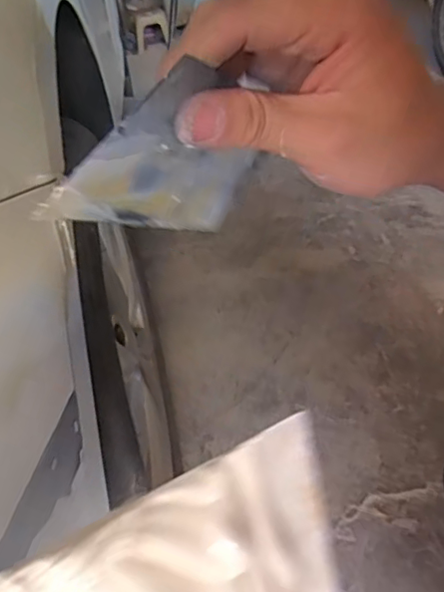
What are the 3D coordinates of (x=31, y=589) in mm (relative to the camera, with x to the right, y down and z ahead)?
(-41, 61, 120)

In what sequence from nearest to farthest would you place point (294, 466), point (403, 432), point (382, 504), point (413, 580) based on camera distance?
point (294, 466) < point (413, 580) < point (382, 504) < point (403, 432)

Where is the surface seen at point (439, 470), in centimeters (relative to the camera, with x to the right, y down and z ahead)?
(34.8, 28.2, 101.9)

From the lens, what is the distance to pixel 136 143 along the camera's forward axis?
210 mm

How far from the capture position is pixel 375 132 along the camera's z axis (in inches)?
9.48

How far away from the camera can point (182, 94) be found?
0.211 m

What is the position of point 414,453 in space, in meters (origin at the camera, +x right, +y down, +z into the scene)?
(0.318, 0.263, 1.045)

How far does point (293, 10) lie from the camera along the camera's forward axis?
0.201 m

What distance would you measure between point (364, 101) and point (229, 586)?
177mm

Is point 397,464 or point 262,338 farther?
point 262,338

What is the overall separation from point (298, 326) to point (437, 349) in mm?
282

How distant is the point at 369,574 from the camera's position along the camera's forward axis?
0.836 meters

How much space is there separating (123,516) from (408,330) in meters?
1.240

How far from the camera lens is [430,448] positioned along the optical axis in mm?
1066

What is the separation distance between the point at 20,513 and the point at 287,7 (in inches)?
9.64

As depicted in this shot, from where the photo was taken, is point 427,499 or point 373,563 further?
point 427,499

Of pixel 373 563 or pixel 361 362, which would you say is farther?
pixel 361 362

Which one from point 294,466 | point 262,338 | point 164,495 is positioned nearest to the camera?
point 164,495

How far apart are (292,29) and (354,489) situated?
868 millimetres

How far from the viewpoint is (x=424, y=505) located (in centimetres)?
93.5

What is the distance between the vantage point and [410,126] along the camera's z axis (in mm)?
254

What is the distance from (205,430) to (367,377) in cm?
36.5

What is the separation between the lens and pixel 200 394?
113.1 centimetres
